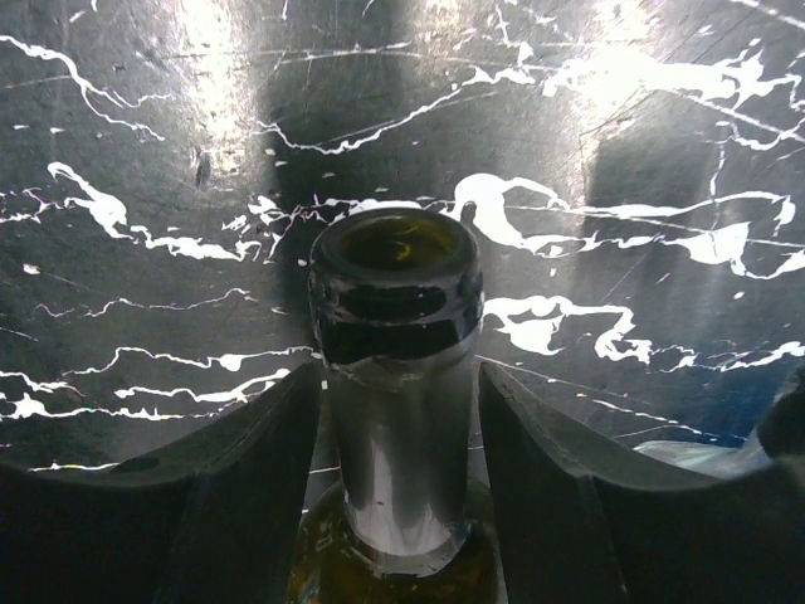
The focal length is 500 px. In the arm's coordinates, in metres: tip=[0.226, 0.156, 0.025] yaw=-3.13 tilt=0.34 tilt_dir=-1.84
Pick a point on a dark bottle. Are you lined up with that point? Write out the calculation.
Dark bottle: at (400, 531)
Where the gripper would land: (394, 347)
Offset right in the image ≈ -0.002 m
Offset up in the image ≈ -0.024 m
Image right, in the arm's axes = (cos(yaw), sin(yaw)) = (cos(-3.13), sin(-3.13)) = (-1.000, -0.012)
Image up, in the arm's axes = (-sin(yaw), cos(yaw)) = (0.012, -1.000)
Move = offset right × image right + offset up × image up = -0.002 × (-1.000, -0.012) + (-0.024) × (0.012, -1.000) = (0.002, 0.024) m
Target = tip + move = (0.226, 0.156) + (0.002, 0.024) = (0.228, 0.180) m
Length of the move = √(0.002² + 0.024²) = 0.024 m
Lined up (within 0.02 m)? 0.024 ≥ 0.02, so no
